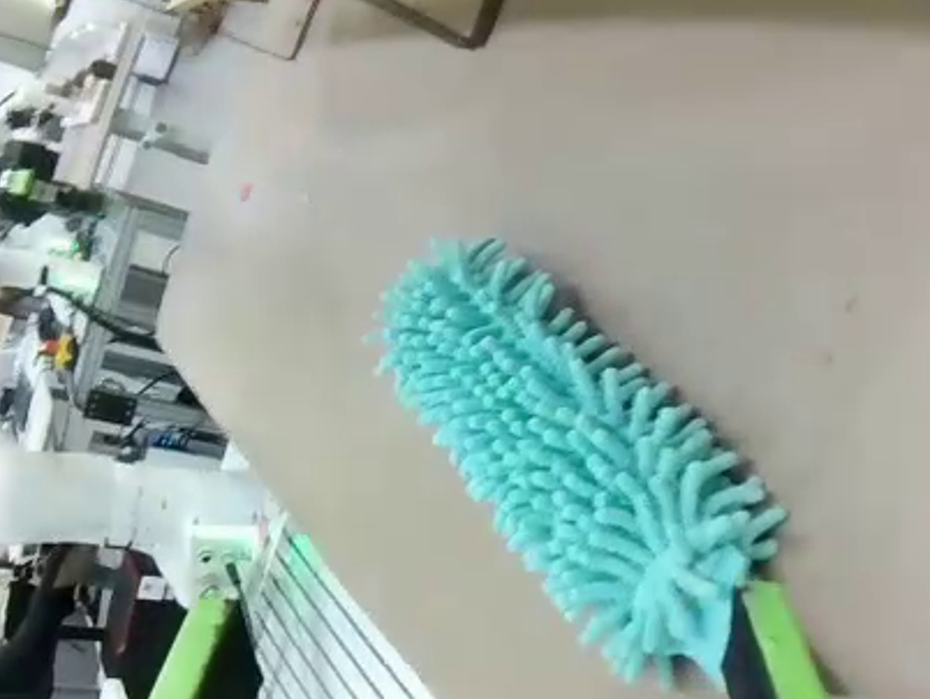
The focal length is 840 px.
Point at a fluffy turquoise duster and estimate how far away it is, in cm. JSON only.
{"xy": [609, 484], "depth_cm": 36.6}
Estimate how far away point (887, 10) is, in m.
0.31
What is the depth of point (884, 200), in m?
0.31
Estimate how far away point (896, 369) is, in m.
0.29
